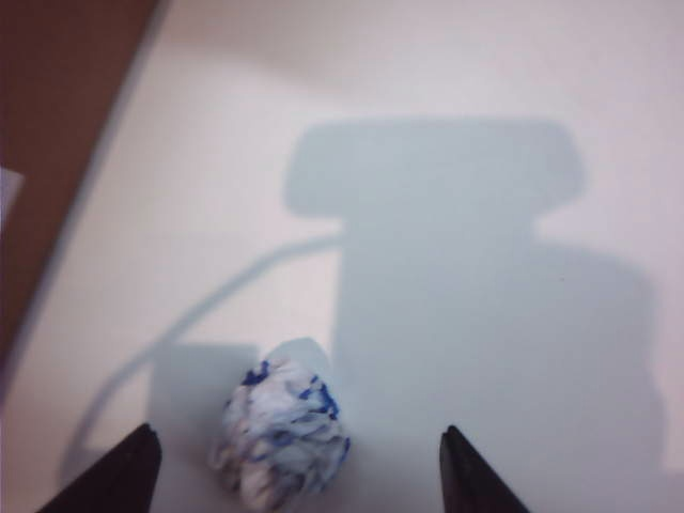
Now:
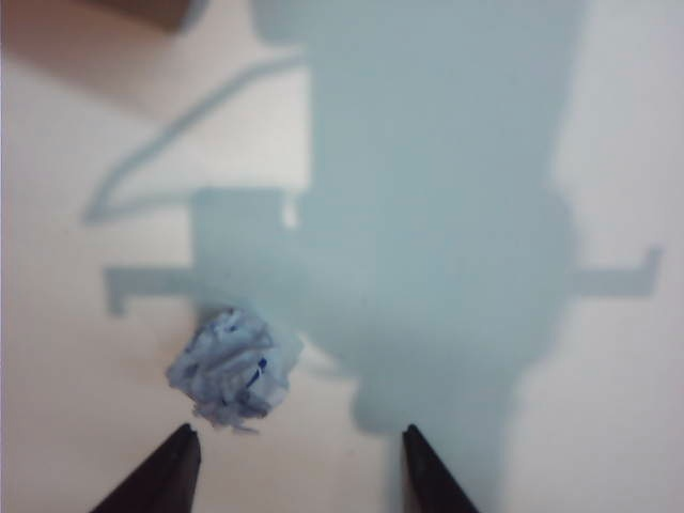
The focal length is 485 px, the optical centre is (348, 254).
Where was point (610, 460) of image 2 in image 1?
out of view
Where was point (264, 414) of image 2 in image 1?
moved
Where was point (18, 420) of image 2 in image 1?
out of view
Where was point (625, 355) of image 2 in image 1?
out of view
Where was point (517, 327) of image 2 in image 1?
out of view
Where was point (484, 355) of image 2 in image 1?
out of view
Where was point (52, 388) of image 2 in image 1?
out of view
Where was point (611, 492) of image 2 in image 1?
out of view
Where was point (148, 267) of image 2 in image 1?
out of view
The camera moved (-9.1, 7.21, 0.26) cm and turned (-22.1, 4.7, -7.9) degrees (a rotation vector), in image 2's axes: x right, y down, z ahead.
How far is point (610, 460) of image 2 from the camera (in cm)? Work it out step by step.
Match in image 1: out of view, so can't triangulate
Depth ~ 19.5 cm
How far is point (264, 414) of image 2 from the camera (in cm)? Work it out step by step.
Match in image 1: it moved, so can't triangulate
Depth ~ 15.6 cm
